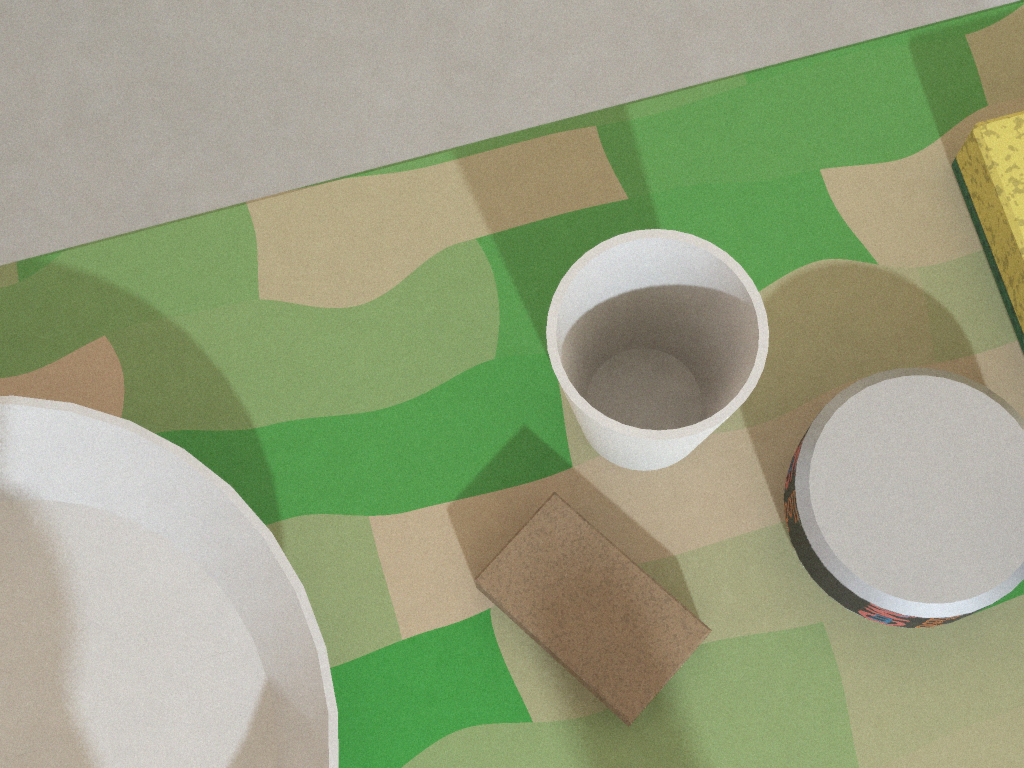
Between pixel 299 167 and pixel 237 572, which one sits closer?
pixel 237 572

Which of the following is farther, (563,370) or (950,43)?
(950,43)

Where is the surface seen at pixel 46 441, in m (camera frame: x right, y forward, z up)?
(-0.159, 0.506, -0.020)

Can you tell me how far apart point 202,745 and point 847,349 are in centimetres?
26.7

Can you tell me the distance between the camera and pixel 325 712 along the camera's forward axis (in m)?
0.465

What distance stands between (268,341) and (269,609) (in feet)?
0.346

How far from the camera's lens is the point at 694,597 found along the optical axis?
0.514 meters

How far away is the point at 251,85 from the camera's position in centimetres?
141.2

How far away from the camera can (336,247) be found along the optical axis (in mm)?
555

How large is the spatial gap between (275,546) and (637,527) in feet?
0.421

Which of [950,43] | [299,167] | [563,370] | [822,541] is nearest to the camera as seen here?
[563,370]

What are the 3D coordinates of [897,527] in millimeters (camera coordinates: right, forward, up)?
(126, 483, -47)

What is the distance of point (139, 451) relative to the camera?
496 millimetres

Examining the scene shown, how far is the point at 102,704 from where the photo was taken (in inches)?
19.95

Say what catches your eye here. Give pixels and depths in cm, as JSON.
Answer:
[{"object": "box", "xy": [591, 608], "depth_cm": 49.4}, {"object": "can", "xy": [911, 498], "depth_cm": 48.6}]

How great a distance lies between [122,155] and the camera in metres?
1.396

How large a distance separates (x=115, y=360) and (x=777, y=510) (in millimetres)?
247

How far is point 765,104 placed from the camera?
566mm
